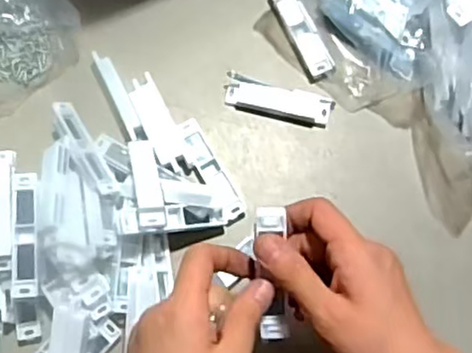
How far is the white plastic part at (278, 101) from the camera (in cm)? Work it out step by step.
Edges: (224, 89), (330, 113)
Actual span ~ 9.9 cm
Span in the image = sqrt((330 - 224)**2 + (113 - 89)**2) = 109 px
Focal length ~ 640 px
Depth = focal length * actual span / span in the image = 640 * 9.9 / 109 = 58.1 cm
